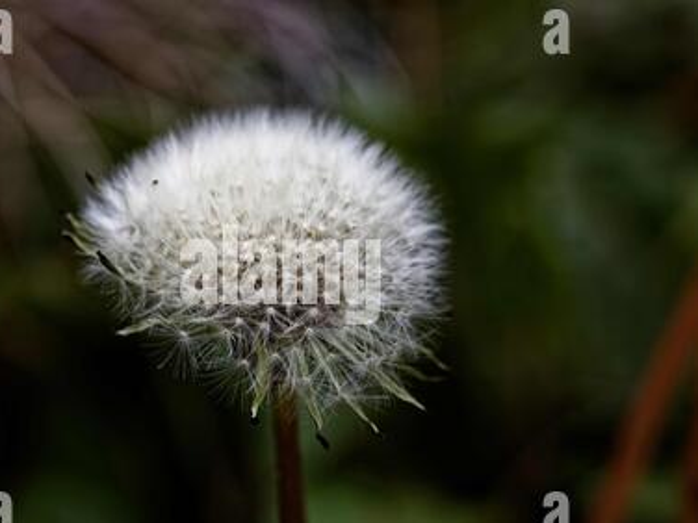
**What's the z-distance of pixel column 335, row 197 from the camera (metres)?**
That's 0.205 m.

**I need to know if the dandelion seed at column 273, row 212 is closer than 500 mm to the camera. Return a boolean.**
true

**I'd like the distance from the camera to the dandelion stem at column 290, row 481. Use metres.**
I'd say 0.213 m.

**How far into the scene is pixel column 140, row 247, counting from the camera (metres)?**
It's 0.210 m away.

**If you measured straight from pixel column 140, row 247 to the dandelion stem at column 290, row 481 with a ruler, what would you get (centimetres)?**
Close to 3.4 cm.

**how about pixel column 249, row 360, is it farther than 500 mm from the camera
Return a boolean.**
false

